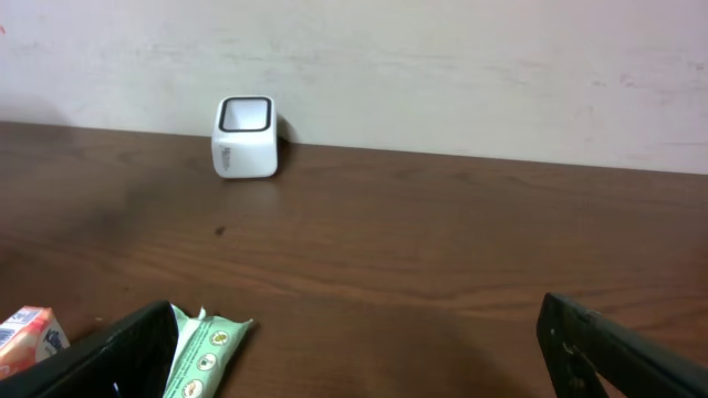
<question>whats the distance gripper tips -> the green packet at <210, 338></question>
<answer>Straight-line range from the fingertips to the green packet at <210, 338>: 198 millimeters.</answer>
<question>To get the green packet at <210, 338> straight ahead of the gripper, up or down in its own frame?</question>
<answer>In gripper coordinates, pointing straight at the green packet at <210, 338> requires the gripper to move down.</answer>
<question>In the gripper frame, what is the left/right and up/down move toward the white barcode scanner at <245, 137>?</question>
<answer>In the end effector's frame, pointing the fingers straight at the white barcode scanner at <245, 137> calls for a shift of 146 millimeters to the left and 57 millimeters down.</answer>
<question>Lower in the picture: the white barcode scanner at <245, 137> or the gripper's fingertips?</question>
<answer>In the picture, the gripper's fingertips appear lower than the white barcode scanner at <245, 137>.</answer>
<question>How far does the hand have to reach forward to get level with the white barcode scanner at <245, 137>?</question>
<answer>To be level with the white barcode scanner at <245, 137>, the gripper must still advance 403 millimeters.</answer>
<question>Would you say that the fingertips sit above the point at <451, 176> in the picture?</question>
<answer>No.</answer>
